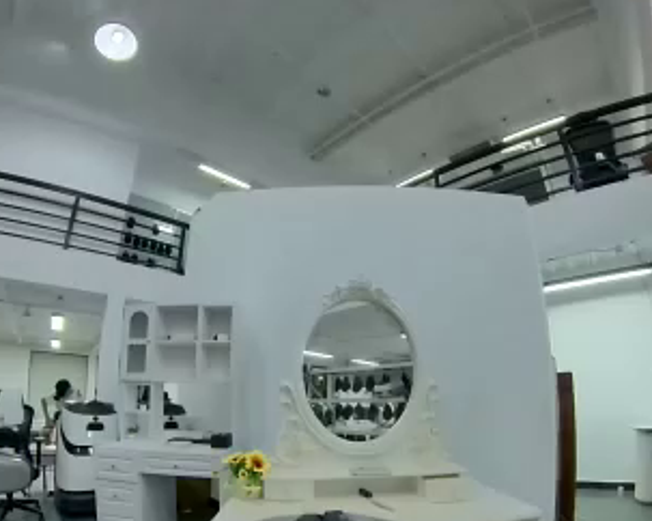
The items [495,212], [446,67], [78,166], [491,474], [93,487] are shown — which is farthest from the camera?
[446,67]

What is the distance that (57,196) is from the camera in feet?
11.817

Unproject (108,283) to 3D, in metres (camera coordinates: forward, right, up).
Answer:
(3.704, -2.726, -0.154)

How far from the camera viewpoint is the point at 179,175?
18.122ft

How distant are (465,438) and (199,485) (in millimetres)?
2643

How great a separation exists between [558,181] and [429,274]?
2621 millimetres

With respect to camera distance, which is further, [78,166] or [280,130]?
[280,130]

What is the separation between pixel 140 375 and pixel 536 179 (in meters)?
4.163

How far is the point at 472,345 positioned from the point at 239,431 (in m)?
1.901

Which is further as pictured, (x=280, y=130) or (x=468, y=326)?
(x=280, y=130)

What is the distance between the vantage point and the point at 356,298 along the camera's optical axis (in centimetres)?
133.8

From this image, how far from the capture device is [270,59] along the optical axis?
4.580 metres

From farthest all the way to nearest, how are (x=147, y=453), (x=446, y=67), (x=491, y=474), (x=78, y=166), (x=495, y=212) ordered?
(x=446, y=67) > (x=78, y=166) > (x=147, y=453) > (x=495, y=212) > (x=491, y=474)

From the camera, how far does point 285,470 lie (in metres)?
1.001

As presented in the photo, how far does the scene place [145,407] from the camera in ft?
7.775

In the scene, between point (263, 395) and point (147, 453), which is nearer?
point (147, 453)

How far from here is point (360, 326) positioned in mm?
1367

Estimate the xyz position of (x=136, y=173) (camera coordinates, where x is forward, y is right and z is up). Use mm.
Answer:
(4882, -2935, 1500)

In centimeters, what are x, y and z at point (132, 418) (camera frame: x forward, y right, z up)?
(232.1, -170.1, -127.3)

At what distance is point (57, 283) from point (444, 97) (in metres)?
6.033

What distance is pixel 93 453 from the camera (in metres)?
1.808

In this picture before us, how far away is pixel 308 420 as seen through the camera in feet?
3.643

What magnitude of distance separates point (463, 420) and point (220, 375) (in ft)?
6.467
